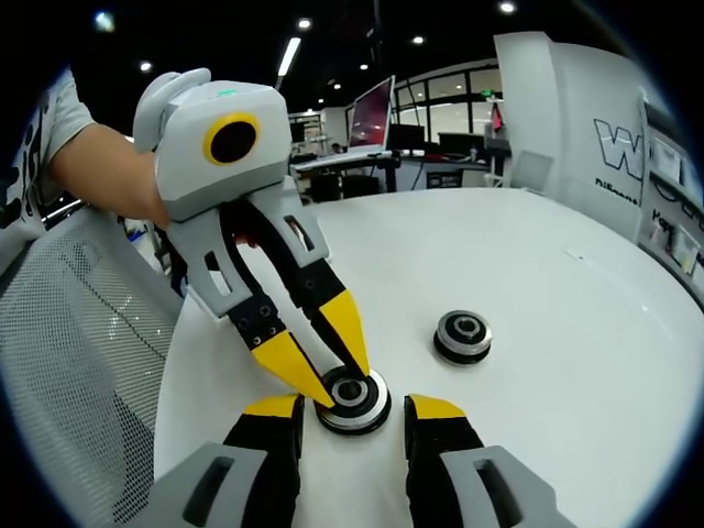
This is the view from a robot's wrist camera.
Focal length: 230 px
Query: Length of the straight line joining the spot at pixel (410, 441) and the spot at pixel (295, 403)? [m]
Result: 0.056 metres
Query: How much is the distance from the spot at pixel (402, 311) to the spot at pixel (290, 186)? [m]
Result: 0.134 metres
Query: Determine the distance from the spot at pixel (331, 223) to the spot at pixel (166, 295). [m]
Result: 0.290 metres
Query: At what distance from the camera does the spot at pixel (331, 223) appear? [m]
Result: 0.401 metres
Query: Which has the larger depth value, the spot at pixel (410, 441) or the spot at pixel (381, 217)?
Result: the spot at pixel (381, 217)
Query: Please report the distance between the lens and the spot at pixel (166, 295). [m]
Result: 0.225 metres
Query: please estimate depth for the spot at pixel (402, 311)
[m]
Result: 0.197 metres
